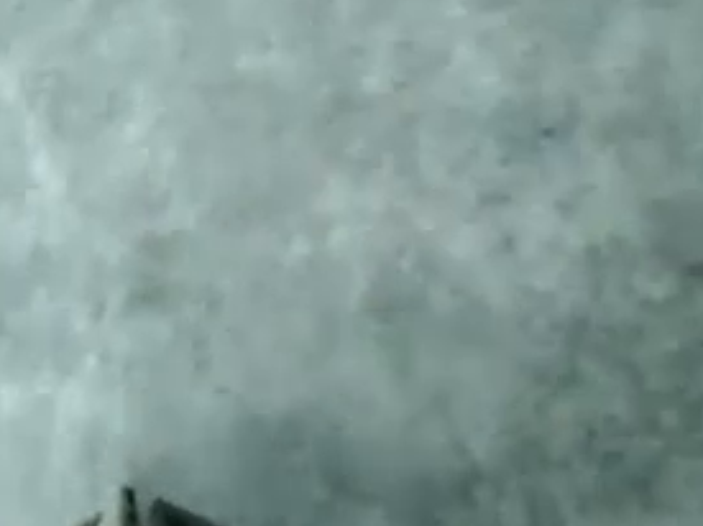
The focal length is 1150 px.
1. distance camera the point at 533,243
The point at 533,243 sits about 124 millimeters away.
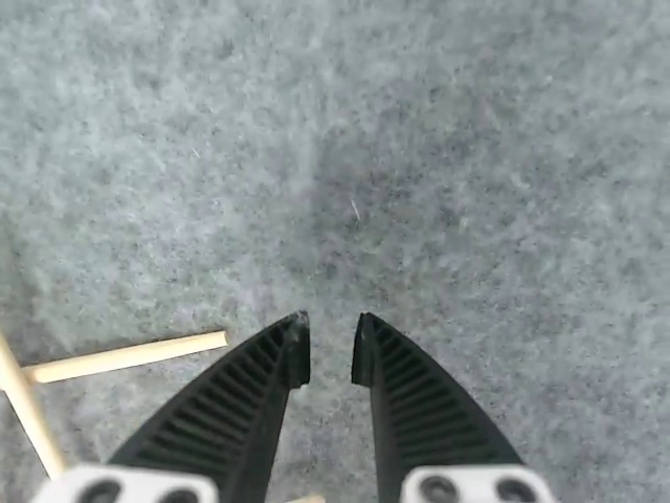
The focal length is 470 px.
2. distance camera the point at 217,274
The point at 217,274 sits about 139 millimeters away.
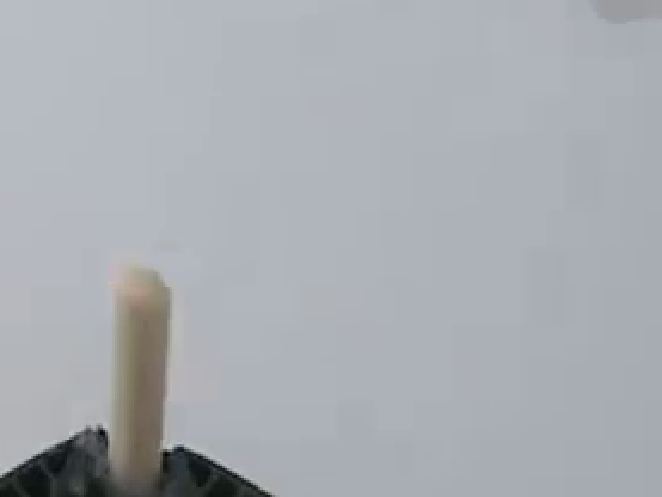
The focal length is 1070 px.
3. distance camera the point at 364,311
The point at 364,311 sits about 484 millimeters away.
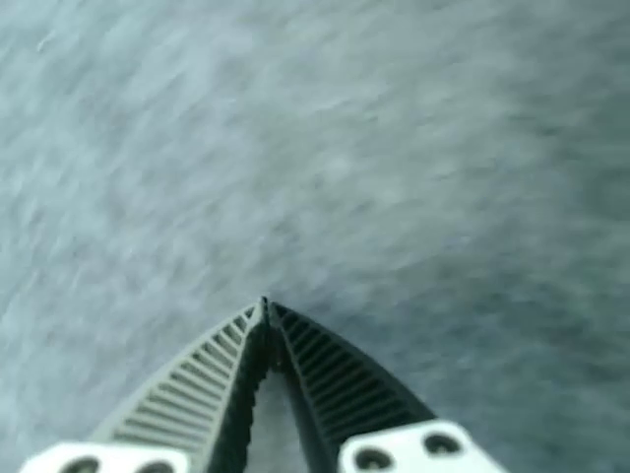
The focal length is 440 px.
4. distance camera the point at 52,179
The point at 52,179 sits about 141 millimeters away.
